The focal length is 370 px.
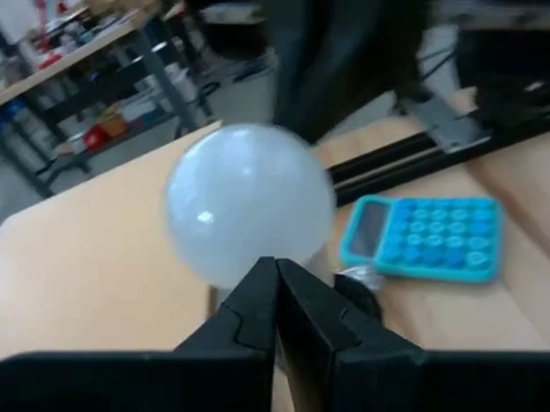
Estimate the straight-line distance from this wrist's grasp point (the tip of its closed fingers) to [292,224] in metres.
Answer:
0.03

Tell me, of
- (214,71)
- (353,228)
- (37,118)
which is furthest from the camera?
(214,71)

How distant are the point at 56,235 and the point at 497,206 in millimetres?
835

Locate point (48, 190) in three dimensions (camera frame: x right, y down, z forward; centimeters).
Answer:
(-153.6, -10.5, 237.7)

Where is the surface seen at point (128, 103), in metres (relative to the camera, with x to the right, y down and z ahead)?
(-0.960, -0.672, 2.354)

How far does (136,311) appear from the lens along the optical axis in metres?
0.51

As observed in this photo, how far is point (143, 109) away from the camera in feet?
7.71

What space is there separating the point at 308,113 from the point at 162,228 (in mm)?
552

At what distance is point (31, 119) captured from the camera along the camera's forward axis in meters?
2.75

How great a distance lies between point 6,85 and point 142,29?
2.791 ft

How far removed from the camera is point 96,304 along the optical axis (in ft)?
1.84

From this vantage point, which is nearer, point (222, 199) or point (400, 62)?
point (222, 199)

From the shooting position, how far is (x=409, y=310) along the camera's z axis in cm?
37.2

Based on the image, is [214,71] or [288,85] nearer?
[288,85]

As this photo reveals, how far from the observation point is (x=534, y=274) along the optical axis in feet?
1.17

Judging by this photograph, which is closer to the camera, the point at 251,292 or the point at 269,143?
the point at 251,292

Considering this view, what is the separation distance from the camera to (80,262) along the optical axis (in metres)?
0.67

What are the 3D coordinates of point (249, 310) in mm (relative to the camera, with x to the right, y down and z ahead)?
(-5, 20, 71)

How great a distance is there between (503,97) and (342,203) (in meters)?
0.23

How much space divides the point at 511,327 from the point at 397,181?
0.23 metres

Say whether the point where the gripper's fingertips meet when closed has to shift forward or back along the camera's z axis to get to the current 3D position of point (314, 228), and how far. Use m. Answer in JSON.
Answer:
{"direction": "forward", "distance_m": 0.025}

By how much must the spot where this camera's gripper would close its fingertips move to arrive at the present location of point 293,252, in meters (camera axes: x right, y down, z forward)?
(0.006, -0.004, 0.022)

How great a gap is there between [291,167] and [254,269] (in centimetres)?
4.8

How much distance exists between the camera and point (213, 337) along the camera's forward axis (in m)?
0.06

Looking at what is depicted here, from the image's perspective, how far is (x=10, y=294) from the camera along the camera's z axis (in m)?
0.69

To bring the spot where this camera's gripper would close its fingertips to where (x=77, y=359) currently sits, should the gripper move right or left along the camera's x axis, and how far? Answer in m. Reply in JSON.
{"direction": "left", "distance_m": 0.018}

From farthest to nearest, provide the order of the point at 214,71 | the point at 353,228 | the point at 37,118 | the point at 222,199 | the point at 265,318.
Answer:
the point at 214,71, the point at 37,118, the point at 353,228, the point at 222,199, the point at 265,318
